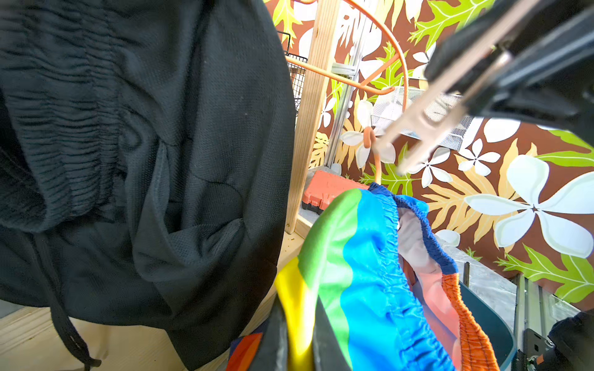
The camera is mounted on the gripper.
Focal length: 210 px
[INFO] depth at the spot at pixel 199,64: 12.2 centimeters
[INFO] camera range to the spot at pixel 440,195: 71.0 centimeters
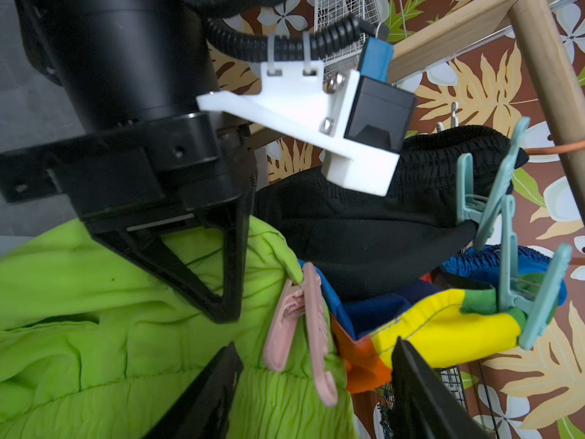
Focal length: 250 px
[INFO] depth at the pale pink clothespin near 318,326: 10.4 centimeters
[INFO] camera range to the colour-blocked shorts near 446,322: 12.3 centimeters
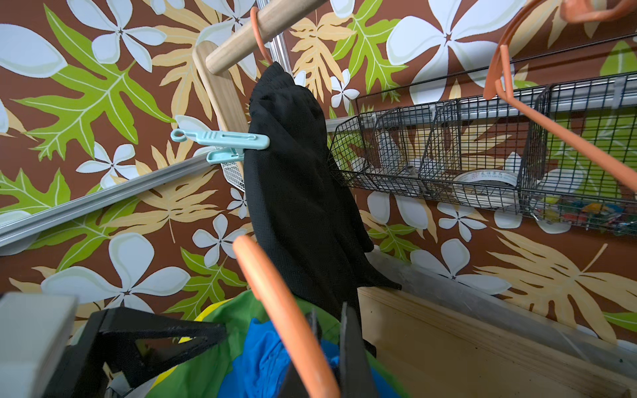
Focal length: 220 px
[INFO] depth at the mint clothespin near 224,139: 18.3 centimeters
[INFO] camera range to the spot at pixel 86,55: 43.6 centimeters
